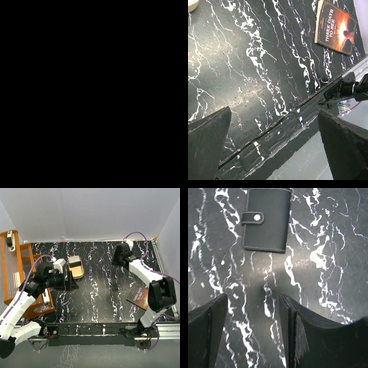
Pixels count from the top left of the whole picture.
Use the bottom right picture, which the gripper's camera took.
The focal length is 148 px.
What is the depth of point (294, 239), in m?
0.260
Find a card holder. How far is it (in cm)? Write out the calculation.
Pixel: (266, 219)
Edges: (241, 216), (288, 221)
Size in the image = √((288 - 241)² + (221 - 216)²) = 47 px
Actual size ≈ 8.1 cm
Depth = focal length · actual size / size in the image = 148 · 8.1 / 47 = 25.5 cm
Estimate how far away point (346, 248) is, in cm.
25.0
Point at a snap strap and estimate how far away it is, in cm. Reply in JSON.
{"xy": [252, 217], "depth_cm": 24.7}
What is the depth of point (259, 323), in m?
0.275
